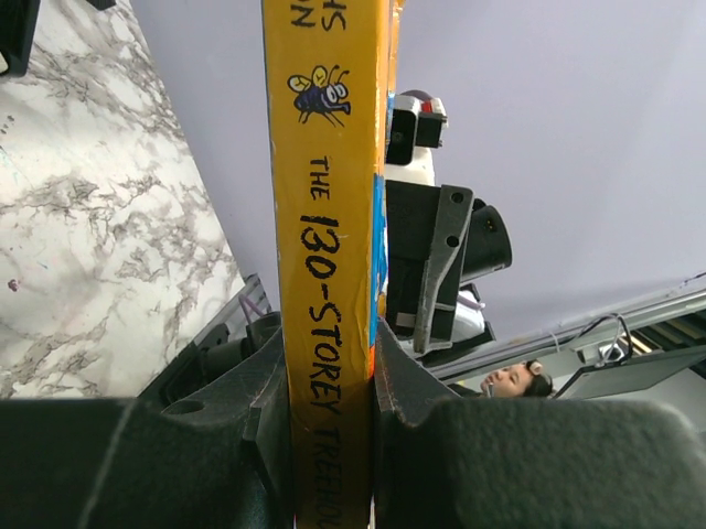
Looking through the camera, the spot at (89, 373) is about 37.1 cm away.
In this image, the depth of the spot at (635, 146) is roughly 73.6 cm.
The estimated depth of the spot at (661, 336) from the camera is 318.9 cm.
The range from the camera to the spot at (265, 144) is 76.6 cm.
